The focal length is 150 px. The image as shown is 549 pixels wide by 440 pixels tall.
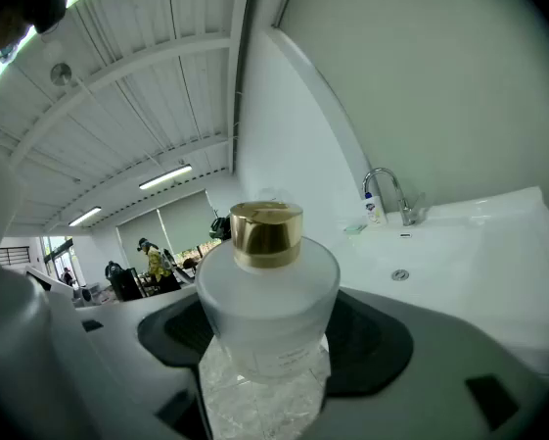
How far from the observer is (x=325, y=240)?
1.26 metres

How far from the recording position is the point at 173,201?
3.89 meters

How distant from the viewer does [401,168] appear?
23.54 inches

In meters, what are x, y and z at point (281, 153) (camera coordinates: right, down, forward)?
(0.071, -0.664, 1.395)

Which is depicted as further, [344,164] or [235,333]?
[344,164]

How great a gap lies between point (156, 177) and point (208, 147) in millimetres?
1284

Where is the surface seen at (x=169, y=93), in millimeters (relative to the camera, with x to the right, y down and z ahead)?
(-1311, -1591, 1256)

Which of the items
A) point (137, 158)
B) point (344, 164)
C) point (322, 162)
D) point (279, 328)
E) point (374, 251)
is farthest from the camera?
point (137, 158)

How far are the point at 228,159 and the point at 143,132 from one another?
2339 mm

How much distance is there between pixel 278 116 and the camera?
1.16 m

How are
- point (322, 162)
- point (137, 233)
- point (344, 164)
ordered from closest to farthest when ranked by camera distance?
1. point (344, 164)
2. point (322, 162)
3. point (137, 233)

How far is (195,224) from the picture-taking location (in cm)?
407.8

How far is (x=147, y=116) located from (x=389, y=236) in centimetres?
282.3

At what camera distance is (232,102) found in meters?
1.71

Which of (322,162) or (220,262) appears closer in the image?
(220,262)

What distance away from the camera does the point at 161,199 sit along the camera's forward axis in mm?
3766

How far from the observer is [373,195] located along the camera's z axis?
0.77 meters

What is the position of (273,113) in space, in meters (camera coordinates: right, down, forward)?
(-0.003, -1.004, 1.208)

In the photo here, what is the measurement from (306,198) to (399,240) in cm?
87.9

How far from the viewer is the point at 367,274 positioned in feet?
1.60

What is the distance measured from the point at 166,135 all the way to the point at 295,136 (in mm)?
2314

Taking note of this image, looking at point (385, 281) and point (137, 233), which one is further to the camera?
point (137, 233)

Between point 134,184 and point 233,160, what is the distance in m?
2.56
